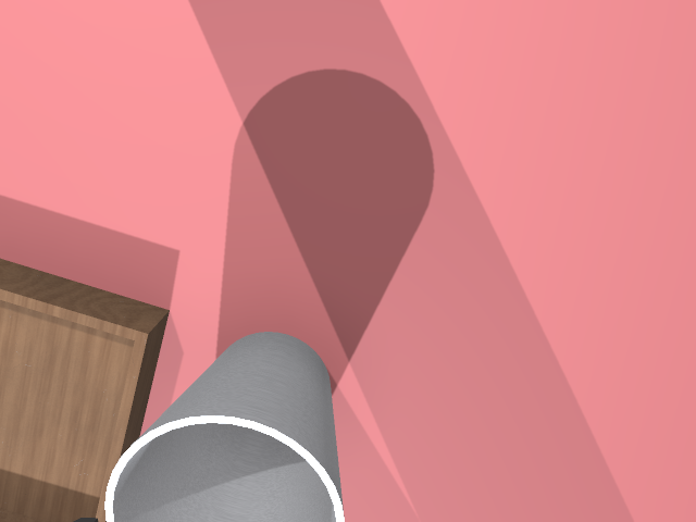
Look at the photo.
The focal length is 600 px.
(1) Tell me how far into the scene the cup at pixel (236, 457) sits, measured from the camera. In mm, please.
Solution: 308 mm.
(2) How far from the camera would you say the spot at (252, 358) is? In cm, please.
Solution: 27.2 cm.
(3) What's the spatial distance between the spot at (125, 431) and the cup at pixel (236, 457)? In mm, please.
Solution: 57 mm.
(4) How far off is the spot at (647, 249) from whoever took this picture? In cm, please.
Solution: 29.1 cm.
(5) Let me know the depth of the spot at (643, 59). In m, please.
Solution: 0.267 m.
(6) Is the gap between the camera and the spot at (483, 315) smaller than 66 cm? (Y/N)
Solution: Y.
